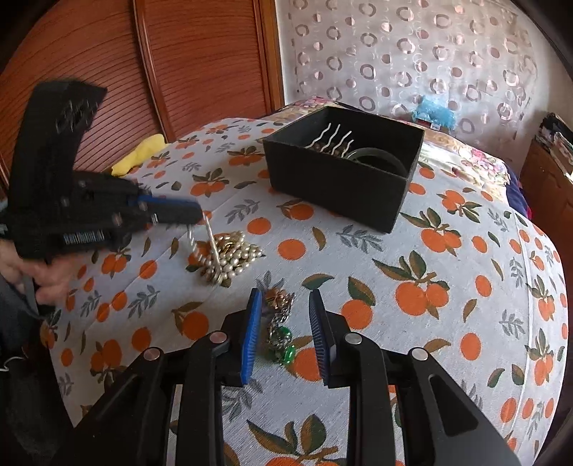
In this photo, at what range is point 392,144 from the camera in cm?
21.6

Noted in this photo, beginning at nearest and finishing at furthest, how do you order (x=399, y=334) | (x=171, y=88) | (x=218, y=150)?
(x=399, y=334), (x=218, y=150), (x=171, y=88)

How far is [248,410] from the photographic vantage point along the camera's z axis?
3.94 inches

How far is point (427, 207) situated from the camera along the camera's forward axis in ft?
0.619

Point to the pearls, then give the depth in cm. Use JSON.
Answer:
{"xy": [233, 256], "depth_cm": 16.3}

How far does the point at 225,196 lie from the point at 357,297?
0.166 meters

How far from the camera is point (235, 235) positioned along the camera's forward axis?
0.587 ft

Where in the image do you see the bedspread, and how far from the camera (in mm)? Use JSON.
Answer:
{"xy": [448, 272], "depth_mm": 140}

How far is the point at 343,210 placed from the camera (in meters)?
0.184

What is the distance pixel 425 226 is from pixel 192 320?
209mm

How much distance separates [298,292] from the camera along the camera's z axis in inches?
5.85

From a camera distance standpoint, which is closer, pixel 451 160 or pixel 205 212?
pixel 205 212

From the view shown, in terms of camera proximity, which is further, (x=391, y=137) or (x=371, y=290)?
(x=391, y=137)

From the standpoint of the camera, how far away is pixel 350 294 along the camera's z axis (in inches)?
5.62

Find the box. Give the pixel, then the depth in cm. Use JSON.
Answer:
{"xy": [337, 183], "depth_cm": 16.7}

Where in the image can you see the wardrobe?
(107,72)

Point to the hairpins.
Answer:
(331, 138)

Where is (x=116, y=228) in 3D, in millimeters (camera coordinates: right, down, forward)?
(-98, -8, 101)

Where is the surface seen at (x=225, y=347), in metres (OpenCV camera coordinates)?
(-0.022, 0.039, 0.074)

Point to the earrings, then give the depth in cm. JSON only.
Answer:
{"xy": [279, 330], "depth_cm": 12.7}

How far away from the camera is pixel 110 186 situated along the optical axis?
135 millimetres

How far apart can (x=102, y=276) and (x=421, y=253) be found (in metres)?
0.306

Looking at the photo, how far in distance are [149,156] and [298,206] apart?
584 mm
